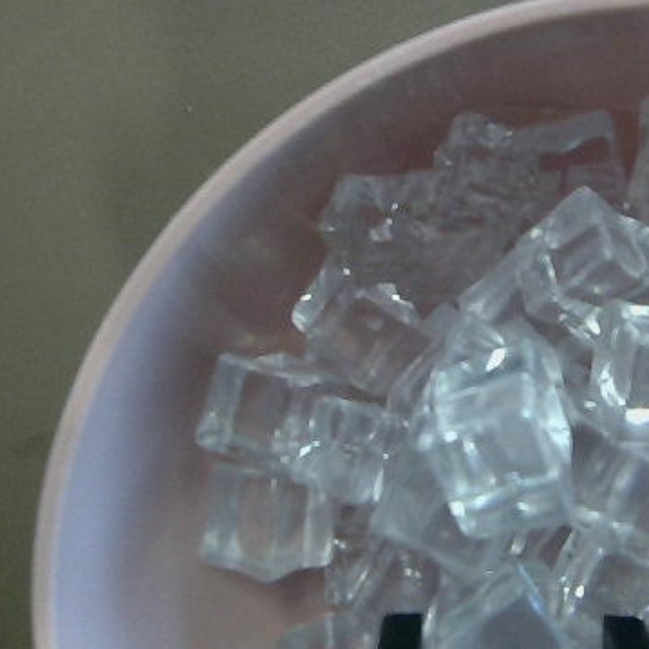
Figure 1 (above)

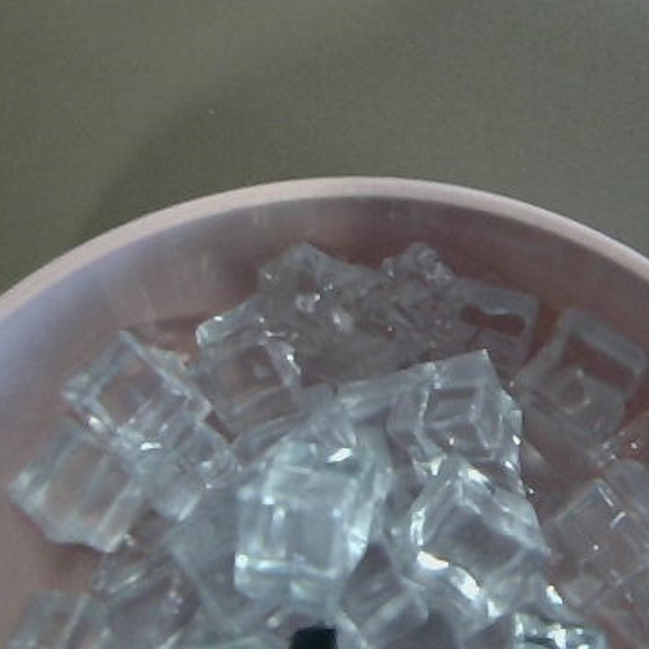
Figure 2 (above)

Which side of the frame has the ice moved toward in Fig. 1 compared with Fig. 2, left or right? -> Right
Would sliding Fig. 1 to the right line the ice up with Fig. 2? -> No
